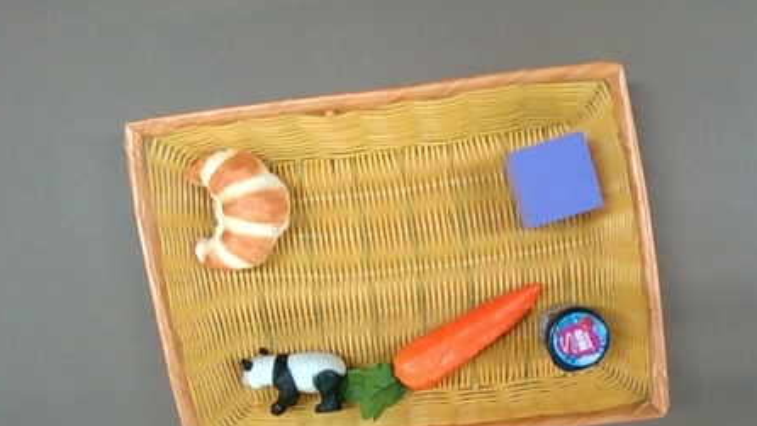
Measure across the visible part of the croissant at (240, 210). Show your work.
Physical span ≈ 9.5 cm
Edges: (234, 150), (247, 266)
Apparent span = sqrt((247 - 234)^2 + (266 - 150)^2) = 117 px
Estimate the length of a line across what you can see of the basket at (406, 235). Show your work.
Physical span ≈ 39.6 cm
Edges: (154, 299), (650, 235)
Apparent span = sqrt((650 - 154)^2 + (299 - 235)^2) = 500 px
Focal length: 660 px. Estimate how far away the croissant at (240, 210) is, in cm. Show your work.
Distance from the camera = focal length * physical span / apparent span = 660 * 9.5 / 117 = 53.6 cm
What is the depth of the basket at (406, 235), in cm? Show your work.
Distance from the camera = focal length * physical span / apparent span = 660 * 39.6 / 500 = 52.3 cm
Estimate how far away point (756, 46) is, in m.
0.561
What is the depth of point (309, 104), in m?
0.508
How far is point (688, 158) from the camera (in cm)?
57.0
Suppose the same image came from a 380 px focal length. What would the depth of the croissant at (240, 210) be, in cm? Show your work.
Distance from the camera = focal length * physical span / apparent span = 380 * 9.5 / 117 = 30.9 cm
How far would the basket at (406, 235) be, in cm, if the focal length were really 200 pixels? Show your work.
Distance from the camera = focal length * physical span / apparent span = 200 * 39.6 / 500 = 15.8 cm
